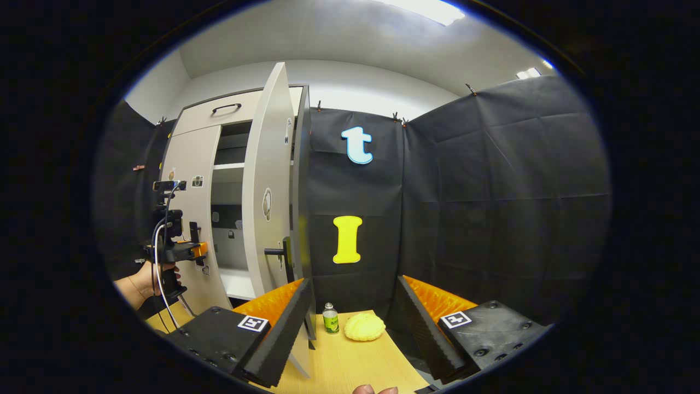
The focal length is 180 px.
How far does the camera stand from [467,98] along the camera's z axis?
2.209 feet

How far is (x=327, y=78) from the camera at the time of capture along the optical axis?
1.172 metres

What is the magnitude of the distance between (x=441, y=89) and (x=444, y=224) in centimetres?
202.0

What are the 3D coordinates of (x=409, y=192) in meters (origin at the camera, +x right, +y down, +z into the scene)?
(0.389, -0.067, 1.131)

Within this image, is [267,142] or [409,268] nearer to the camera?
[267,142]

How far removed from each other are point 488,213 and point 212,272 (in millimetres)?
1074

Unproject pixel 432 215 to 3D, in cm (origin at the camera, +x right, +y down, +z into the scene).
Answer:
(47.3, 9.6, 93.8)

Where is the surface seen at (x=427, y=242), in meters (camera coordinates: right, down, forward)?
(0.454, 0.275, 0.945)

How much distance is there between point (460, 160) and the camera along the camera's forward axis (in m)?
0.784

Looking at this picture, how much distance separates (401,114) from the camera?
1.274 metres

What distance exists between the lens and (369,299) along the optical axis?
101.6 centimetres

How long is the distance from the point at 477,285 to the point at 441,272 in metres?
0.246

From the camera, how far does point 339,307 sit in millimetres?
943

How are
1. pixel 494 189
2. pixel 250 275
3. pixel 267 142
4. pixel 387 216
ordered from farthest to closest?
pixel 387 216, pixel 494 189, pixel 267 142, pixel 250 275

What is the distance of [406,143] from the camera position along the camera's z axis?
3.941ft

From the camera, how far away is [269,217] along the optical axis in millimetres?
255

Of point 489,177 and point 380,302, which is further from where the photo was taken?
point 380,302

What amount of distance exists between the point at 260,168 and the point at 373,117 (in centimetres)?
118.2

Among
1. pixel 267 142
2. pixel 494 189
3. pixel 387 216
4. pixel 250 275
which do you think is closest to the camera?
pixel 250 275

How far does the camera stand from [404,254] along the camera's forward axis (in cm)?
109.1

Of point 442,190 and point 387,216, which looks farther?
point 387,216

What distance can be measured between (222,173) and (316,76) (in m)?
1.330

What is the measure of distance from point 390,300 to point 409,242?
1.703ft
